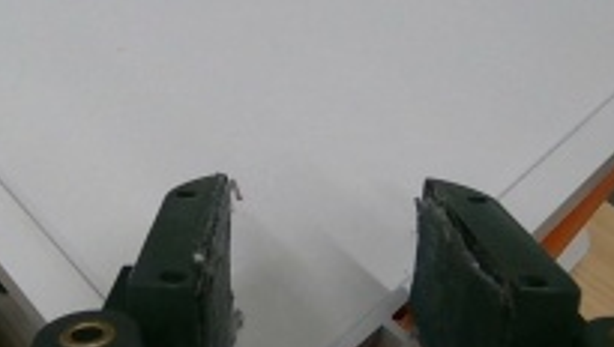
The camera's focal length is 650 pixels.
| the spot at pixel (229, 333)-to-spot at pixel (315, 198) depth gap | 1 inch. |
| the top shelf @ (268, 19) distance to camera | 6 inches. |
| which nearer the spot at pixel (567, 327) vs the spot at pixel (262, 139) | The spot at pixel (567, 327). |
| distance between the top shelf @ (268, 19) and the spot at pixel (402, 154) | 2 inches. |
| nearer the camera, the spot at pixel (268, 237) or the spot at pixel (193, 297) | The spot at pixel (193, 297). |
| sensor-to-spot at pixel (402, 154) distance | 5 inches. |
